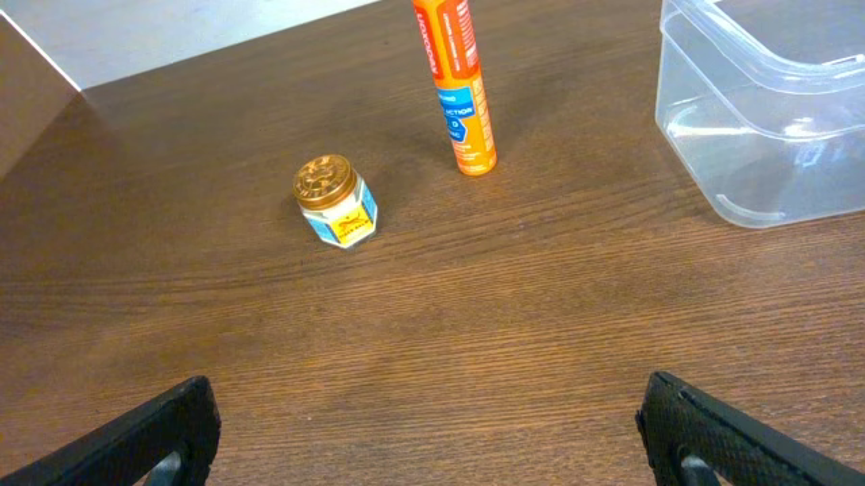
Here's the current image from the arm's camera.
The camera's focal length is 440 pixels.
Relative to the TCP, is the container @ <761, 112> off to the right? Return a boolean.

true

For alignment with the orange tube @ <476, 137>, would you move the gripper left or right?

right

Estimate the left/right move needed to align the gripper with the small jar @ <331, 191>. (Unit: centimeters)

6.1 cm to the left

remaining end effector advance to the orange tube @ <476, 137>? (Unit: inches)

roughly 8.4 in

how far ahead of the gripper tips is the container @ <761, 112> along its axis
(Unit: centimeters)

roughly 10.9 cm

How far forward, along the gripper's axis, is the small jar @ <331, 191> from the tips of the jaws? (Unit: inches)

roughly 7.0 in

